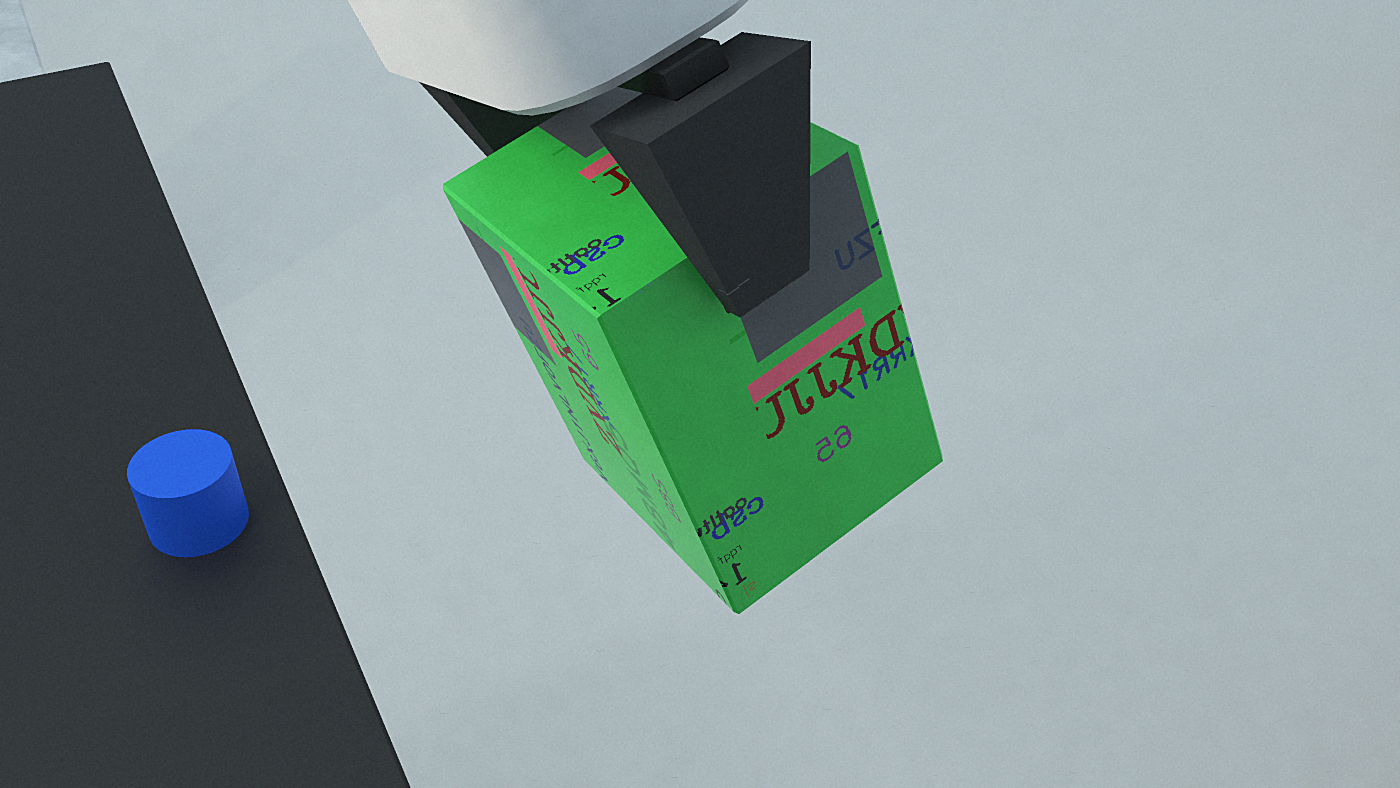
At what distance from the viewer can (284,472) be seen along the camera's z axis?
2060 mm

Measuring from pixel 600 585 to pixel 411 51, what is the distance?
5.420ft

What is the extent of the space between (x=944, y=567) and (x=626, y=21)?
176.5 centimetres

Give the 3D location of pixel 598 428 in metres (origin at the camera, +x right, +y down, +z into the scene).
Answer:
(-0.025, 0.008, 0.327)

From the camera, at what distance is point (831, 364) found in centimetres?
29.7

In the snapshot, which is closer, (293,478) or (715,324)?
(715,324)

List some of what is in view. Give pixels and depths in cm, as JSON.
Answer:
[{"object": "box", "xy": [695, 377], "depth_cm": 27.8}]

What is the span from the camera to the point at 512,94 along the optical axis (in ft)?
0.783

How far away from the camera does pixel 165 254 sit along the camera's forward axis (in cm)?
84.5

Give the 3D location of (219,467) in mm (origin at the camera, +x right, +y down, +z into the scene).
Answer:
(-230, 35, 640)

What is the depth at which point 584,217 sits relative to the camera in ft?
0.936

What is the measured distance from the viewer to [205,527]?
0.642 m

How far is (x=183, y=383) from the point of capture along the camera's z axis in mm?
750

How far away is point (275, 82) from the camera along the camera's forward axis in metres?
3.021

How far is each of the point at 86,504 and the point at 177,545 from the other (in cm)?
6.9

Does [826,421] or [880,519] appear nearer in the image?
[826,421]

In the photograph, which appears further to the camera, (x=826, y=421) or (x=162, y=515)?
(x=162, y=515)

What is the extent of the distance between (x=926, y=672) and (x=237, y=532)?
127.9cm
